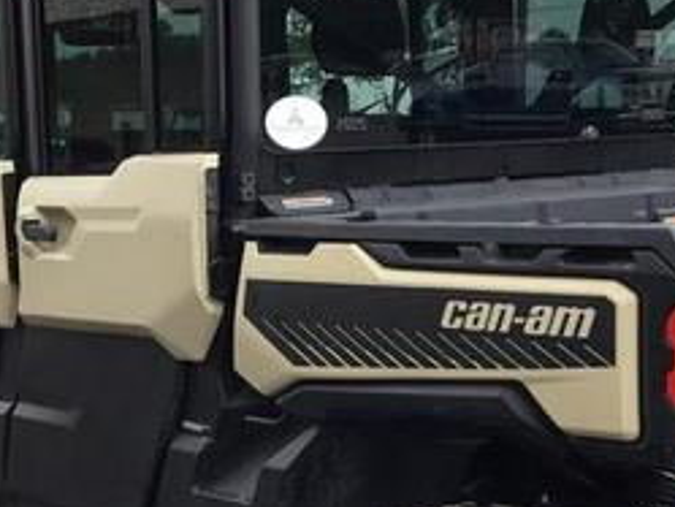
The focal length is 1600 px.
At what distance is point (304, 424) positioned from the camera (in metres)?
3.56

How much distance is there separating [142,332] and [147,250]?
0.20 metres

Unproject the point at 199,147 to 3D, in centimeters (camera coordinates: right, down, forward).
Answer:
(-32, -24, 371)

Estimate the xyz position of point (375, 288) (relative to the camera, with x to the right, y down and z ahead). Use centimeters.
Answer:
(8, 7, 321)

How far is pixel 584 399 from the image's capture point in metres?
2.87

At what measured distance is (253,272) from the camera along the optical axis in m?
3.51

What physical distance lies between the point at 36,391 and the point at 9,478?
0.28 metres

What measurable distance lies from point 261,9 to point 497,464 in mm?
1153

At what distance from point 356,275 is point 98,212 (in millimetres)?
920

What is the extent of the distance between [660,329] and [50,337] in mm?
1934

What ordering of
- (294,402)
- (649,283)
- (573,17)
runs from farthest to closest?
(573,17) > (294,402) > (649,283)

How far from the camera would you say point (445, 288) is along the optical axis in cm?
308

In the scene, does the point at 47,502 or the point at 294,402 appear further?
the point at 47,502

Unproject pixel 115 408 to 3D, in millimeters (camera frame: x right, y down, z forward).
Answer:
(-553, 385, 3969)

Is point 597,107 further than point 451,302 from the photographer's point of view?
Yes

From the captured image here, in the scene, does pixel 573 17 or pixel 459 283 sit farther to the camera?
pixel 573 17

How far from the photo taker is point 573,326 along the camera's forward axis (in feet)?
9.41

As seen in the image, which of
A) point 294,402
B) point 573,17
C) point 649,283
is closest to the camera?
point 649,283

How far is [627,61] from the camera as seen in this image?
4.34 meters

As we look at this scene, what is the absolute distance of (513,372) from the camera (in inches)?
117

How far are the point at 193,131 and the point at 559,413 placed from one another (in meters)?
1.24

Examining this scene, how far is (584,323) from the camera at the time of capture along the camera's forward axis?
112 inches

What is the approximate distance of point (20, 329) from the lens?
430cm
